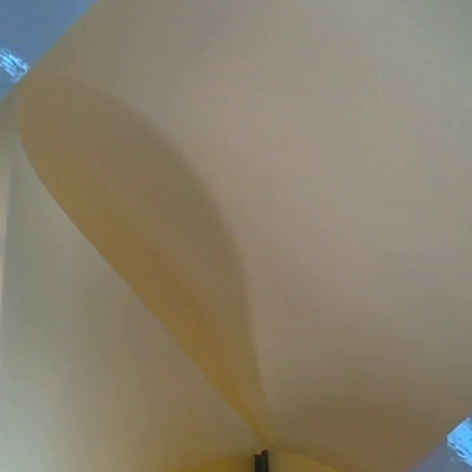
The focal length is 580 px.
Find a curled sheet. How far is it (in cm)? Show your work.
Position in the image: (335, 168)
Edge pixels: (65, 37), (433, 444)
Apparent size = √((433 - 65)² + (444 - 37)²) = 549 px
Actual size ≈ 9.6 cm
Distance from the camera = focal length × actual size / apparent size = 580 × 9.6 / 549 = 10.1 cm
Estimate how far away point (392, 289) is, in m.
0.098
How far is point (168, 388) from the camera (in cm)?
10.2
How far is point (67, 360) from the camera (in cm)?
10.2
